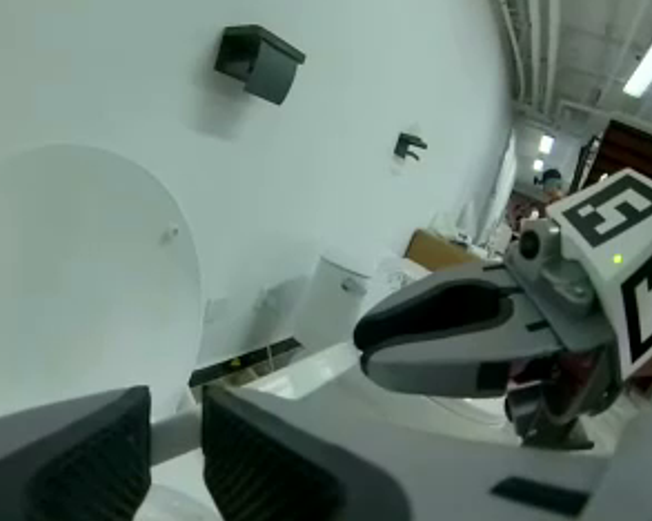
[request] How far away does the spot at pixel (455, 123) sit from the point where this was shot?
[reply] 2.29 m
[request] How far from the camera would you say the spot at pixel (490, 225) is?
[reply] 5.64 m
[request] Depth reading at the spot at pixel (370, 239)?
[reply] 1.81 m
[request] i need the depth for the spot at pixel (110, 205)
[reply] 0.31 m
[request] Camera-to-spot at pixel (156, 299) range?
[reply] 0.39 m
